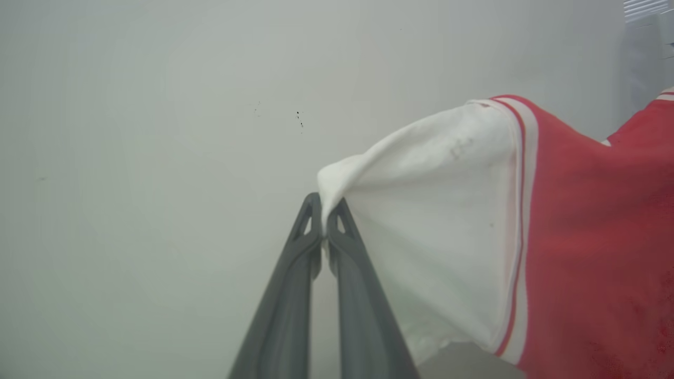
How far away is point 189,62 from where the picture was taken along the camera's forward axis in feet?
1.231

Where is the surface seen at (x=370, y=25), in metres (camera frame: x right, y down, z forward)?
(0.059, -0.265, 0.431)

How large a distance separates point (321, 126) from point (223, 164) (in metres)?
0.174

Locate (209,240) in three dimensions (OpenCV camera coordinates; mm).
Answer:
(-227, 106, 457)

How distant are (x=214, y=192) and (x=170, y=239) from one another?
0.406 ft

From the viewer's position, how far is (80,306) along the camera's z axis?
1.569 feet

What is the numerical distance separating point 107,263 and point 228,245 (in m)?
0.243

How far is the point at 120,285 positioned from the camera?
47.2 cm

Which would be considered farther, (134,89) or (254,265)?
(254,265)

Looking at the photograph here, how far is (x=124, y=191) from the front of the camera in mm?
431

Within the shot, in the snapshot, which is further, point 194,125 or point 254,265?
point 254,265

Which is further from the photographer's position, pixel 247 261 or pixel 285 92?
pixel 247 261

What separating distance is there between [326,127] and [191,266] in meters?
0.349

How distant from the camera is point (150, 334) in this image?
470mm

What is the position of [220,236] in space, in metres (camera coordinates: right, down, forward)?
(-0.208, 0.098, 0.459)

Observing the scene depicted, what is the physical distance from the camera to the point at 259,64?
0.393 m

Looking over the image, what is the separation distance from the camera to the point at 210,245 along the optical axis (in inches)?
18.06

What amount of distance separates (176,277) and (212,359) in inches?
7.48

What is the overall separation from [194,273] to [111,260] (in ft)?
0.549

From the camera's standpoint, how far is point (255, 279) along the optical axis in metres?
0.484

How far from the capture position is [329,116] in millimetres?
427
